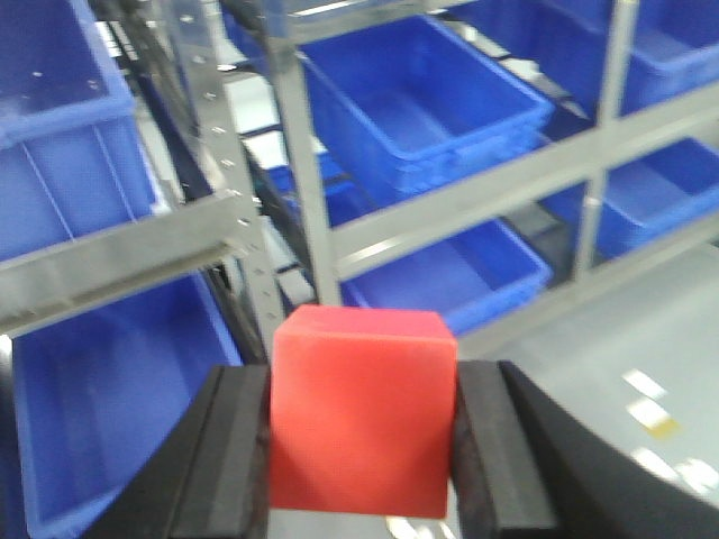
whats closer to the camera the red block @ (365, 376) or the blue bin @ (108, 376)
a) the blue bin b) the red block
b

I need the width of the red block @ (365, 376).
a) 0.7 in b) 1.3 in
b

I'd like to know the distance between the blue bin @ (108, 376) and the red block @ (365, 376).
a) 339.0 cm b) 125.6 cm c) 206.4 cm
b

